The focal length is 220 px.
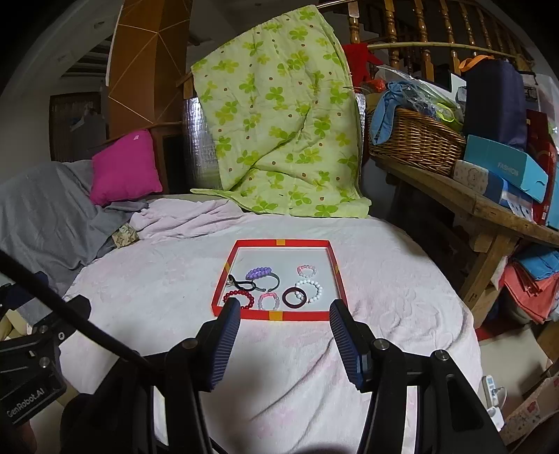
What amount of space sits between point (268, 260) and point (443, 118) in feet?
2.607

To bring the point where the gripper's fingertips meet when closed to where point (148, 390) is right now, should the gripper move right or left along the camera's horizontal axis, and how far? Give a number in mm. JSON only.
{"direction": "left", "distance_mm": 54}

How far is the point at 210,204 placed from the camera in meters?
0.771

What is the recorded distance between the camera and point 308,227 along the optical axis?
759mm

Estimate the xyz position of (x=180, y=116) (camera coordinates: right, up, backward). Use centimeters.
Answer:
(-61.7, 78.3, -101.0)

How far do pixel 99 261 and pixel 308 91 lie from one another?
1188 mm

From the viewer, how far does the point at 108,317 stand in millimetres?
366

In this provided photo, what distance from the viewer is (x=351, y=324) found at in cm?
9.2

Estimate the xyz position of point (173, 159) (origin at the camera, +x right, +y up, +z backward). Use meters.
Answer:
(-0.629, 0.501, -1.044)

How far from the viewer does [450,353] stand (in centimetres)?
29.0

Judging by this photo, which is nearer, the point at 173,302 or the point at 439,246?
the point at 173,302

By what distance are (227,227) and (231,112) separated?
2.134 ft

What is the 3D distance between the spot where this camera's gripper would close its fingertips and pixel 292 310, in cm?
30.3

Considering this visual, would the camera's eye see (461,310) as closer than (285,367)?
No

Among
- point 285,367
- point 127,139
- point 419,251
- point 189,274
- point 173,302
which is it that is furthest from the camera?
point 127,139

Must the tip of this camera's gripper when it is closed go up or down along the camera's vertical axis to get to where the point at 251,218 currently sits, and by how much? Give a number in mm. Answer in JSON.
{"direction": "up", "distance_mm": 147}

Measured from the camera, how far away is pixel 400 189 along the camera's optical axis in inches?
42.78

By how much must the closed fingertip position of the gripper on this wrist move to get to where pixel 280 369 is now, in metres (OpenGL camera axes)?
(-0.006, -0.164, -0.179)

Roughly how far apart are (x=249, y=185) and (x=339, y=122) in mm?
564

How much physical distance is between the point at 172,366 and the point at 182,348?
0.011 meters

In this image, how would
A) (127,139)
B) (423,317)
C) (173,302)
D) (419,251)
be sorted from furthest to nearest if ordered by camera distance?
1. (127,139)
2. (419,251)
3. (173,302)
4. (423,317)

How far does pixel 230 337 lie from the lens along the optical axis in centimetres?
9.6

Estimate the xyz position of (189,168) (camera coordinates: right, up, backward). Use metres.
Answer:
(-0.566, 0.469, -1.142)

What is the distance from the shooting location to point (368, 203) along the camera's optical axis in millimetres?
878

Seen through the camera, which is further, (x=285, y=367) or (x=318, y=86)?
(x=318, y=86)

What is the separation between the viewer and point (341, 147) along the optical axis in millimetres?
980

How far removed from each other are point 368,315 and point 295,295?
0.163m
